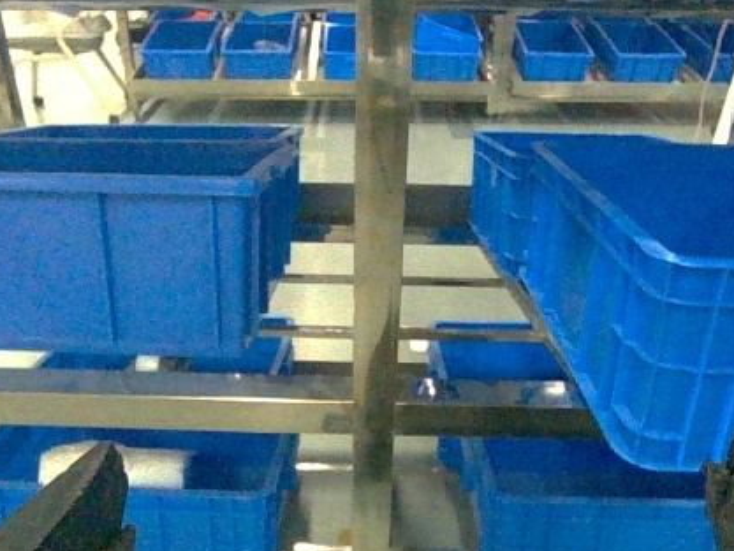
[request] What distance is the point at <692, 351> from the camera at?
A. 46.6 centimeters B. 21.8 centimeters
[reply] A.
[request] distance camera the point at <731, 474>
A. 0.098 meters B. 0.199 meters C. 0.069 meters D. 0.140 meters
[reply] A.
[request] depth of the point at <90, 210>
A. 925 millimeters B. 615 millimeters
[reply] B.
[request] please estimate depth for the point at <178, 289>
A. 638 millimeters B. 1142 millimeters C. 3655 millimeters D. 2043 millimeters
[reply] A.
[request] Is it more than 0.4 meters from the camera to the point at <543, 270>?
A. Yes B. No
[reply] A.
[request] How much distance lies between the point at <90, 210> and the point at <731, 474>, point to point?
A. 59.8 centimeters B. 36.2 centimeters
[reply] A.
